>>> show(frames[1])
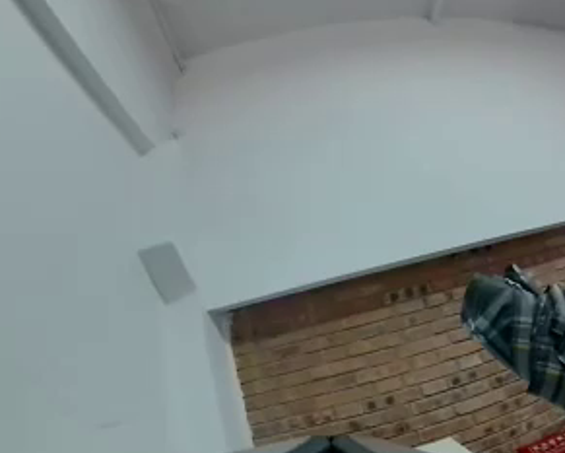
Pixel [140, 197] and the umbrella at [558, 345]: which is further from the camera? Pixel [140, 197] is further.
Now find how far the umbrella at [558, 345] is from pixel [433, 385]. Estimated: 110.9 centimeters.
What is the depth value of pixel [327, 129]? About 141.9 centimeters.
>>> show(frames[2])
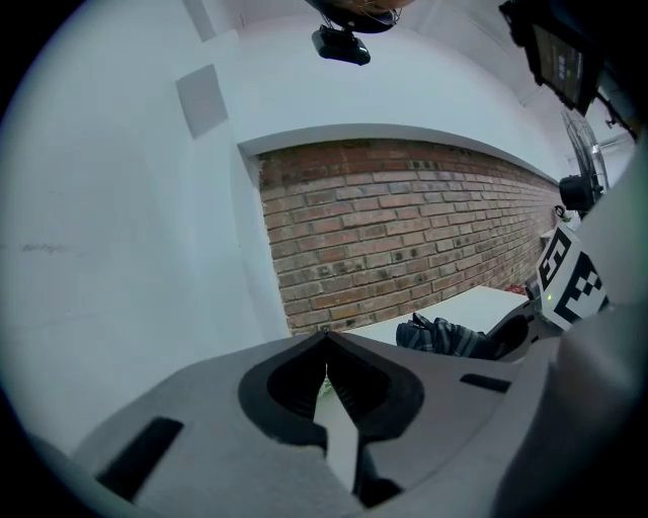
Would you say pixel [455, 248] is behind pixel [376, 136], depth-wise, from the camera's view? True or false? true
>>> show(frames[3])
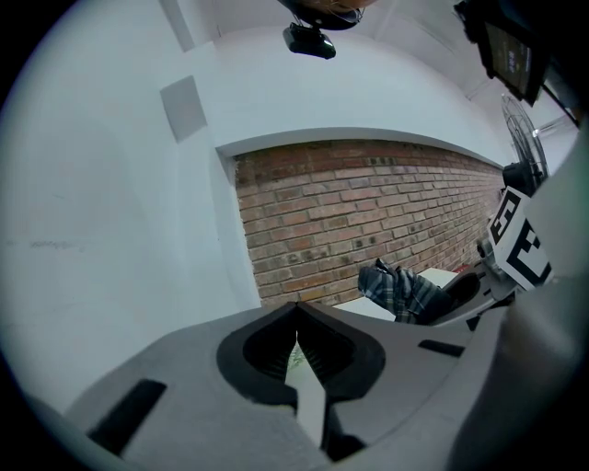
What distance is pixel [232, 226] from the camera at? I'd say 52.2 centimeters.
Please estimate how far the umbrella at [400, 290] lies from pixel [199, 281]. 50.8 centimeters or so.
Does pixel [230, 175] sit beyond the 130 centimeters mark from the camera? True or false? false
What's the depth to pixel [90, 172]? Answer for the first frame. Close to 92.4 centimeters.
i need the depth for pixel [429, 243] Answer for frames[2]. The camera is 62.3 centimeters from pixel [429, 243].
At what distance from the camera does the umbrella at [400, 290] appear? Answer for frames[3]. Somewhere near 14.6 centimeters.
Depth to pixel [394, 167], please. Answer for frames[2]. 60.9 centimeters from the camera.
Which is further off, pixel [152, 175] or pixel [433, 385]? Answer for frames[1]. Pixel [152, 175].
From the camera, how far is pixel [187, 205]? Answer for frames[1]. That's 131.1 centimeters.
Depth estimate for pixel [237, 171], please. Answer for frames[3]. It's 61.6 centimeters away.
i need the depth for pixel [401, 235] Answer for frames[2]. Depth: 61.4 centimeters.
